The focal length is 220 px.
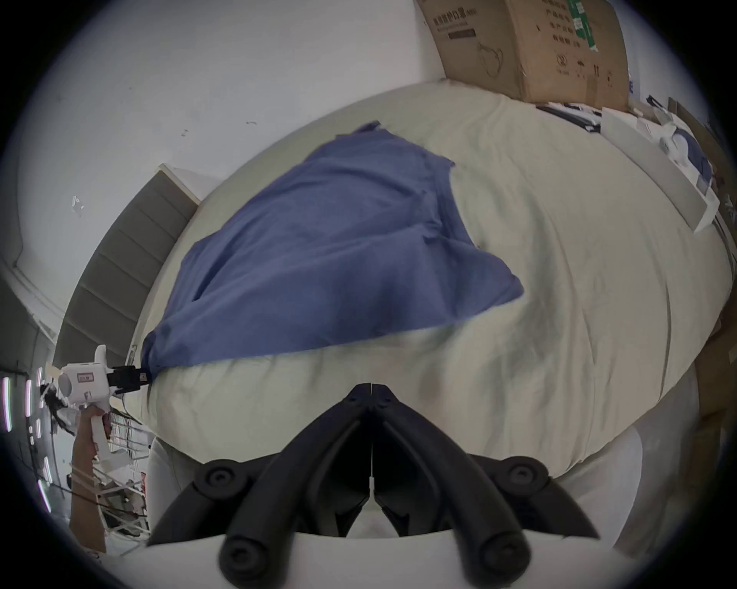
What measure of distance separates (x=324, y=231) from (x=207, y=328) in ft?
0.62

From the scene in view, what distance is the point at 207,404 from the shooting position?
0.668 feet

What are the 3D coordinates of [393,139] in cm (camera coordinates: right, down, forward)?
(4.3, -26.7, 31.1)

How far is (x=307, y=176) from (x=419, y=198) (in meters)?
0.22

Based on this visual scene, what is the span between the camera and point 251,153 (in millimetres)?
873

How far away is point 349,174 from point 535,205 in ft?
0.81

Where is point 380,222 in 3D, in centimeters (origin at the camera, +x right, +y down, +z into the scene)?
(1.2, -7.2, 21.0)

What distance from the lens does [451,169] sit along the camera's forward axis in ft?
0.76

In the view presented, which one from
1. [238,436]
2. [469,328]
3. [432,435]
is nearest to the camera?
[432,435]

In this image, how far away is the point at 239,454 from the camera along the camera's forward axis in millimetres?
158

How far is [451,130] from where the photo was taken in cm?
28.9

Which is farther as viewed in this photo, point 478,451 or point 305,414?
point 305,414

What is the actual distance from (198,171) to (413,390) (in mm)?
1447

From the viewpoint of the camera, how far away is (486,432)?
109mm

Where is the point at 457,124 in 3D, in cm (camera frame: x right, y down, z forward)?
(16.3, -31.2, 29.7)

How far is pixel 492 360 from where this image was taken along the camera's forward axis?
0.13 m

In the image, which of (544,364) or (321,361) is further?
(321,361)

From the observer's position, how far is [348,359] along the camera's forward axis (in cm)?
16.9

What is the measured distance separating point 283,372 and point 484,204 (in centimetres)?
25.6

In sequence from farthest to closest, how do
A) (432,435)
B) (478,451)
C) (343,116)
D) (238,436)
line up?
(343,116)
(238,436)
(478,451)
(432,435)

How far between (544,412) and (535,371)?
3.0 centimetres

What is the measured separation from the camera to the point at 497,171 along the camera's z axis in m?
0.21

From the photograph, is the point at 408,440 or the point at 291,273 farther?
the point at 291,273
